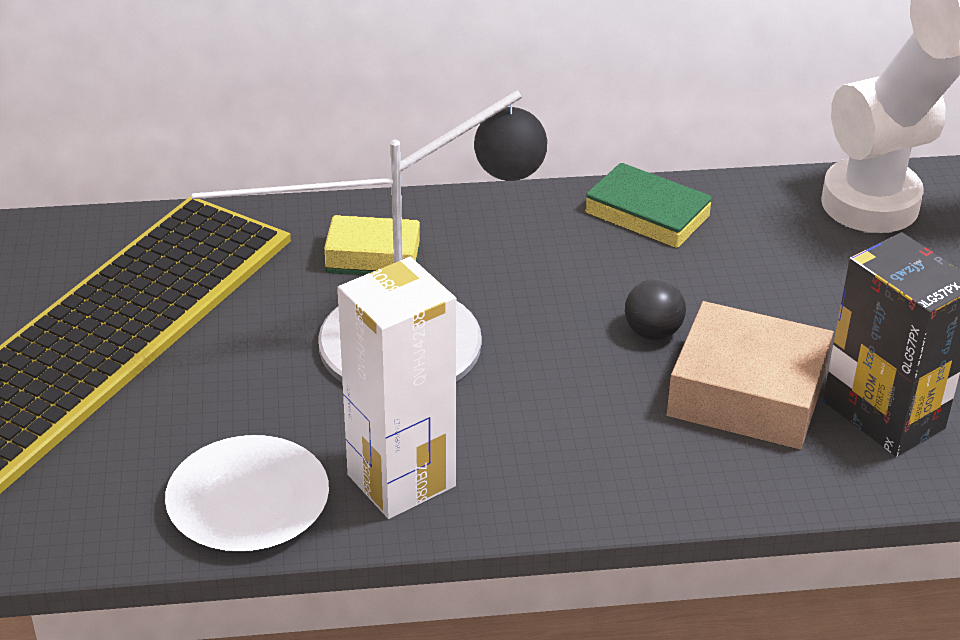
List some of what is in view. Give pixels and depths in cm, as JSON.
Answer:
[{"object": "ball", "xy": [511, 144], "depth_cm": 148.0}]

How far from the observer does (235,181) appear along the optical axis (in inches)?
78.57

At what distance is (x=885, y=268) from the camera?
1.438 meters

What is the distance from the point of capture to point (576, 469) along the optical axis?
1.484 m

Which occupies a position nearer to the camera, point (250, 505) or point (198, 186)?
point (250, 505)

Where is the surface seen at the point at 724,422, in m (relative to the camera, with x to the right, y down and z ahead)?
(0.222, 0.093, 1.518)

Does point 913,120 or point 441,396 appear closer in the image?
point 441,396

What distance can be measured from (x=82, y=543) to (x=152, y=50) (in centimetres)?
67.7

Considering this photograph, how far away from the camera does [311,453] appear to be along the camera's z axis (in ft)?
4.838

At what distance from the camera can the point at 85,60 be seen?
1.871 m

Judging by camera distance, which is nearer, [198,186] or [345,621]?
[198,186]

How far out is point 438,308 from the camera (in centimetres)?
132.5

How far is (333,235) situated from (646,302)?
33.3 centimetres

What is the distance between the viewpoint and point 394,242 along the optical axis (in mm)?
1531

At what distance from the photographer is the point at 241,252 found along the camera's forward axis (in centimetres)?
169.8

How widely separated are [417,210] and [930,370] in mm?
592

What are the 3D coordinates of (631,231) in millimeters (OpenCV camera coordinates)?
(160, -93, 1762)

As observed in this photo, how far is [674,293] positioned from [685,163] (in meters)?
0.495
